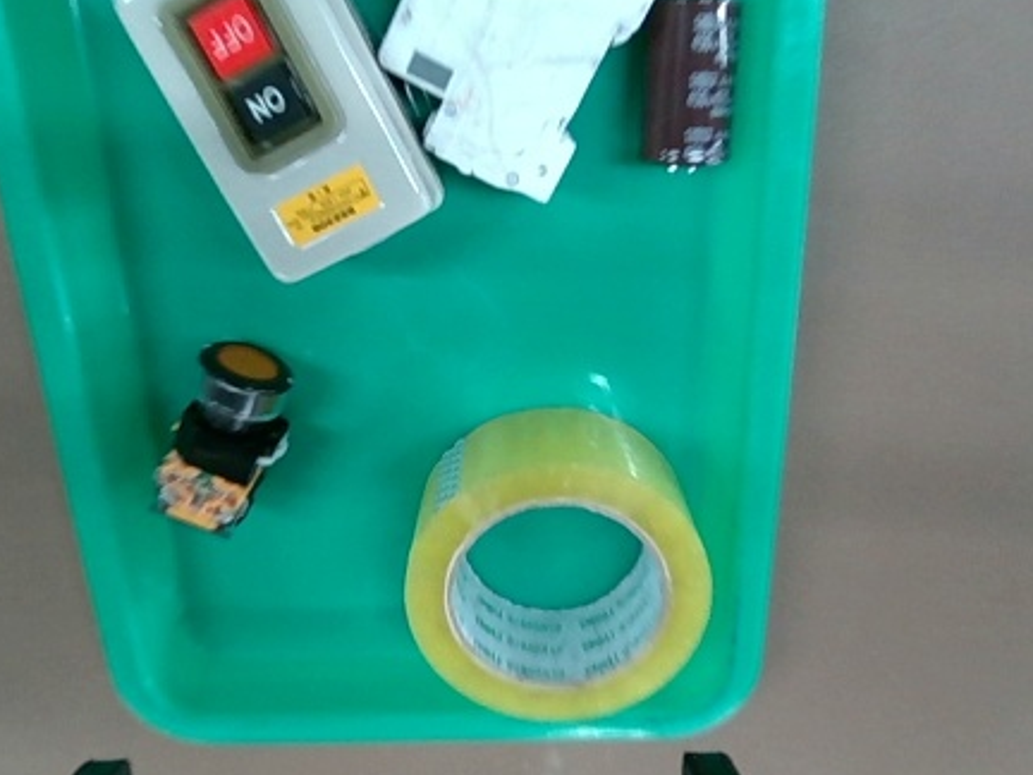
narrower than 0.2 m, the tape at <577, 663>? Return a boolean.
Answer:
True
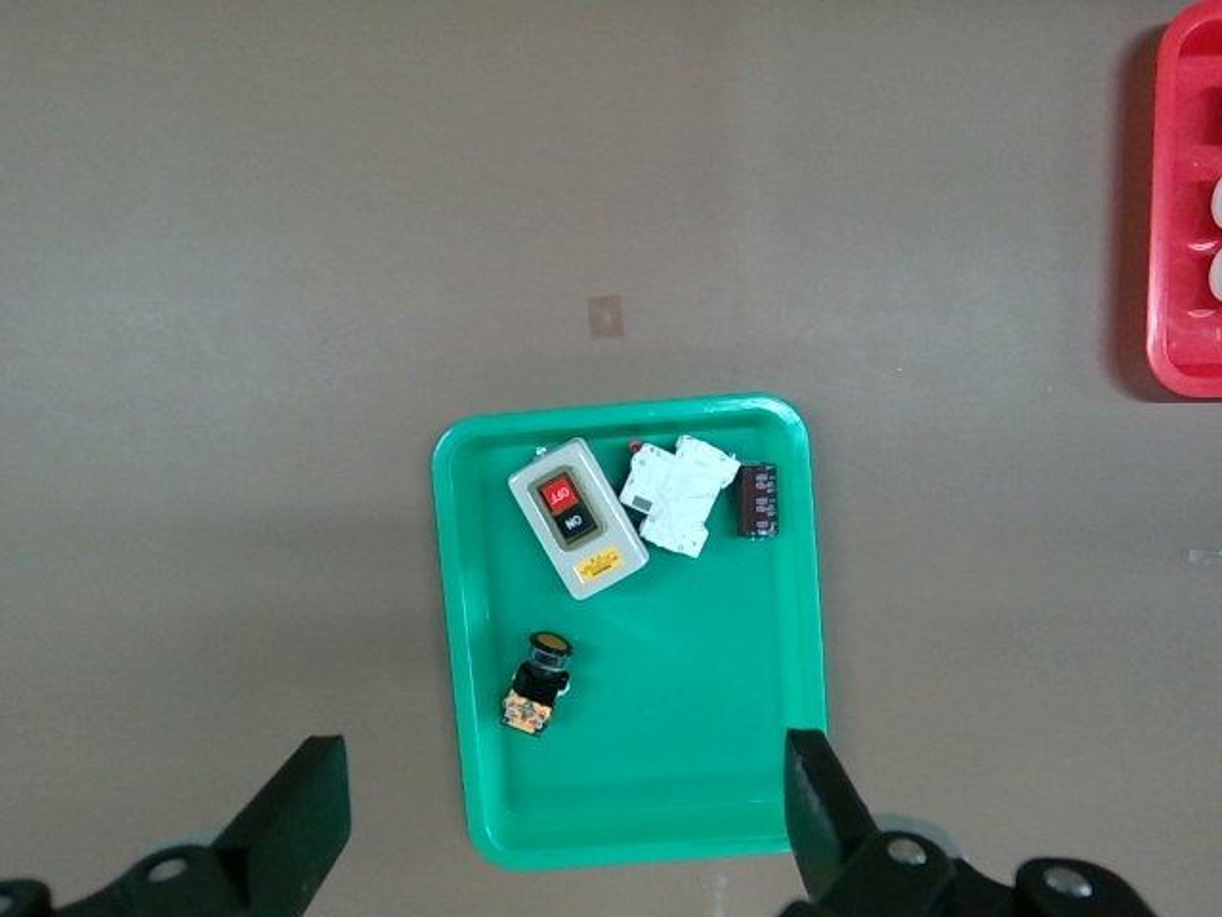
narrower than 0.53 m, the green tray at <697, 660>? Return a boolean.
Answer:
True
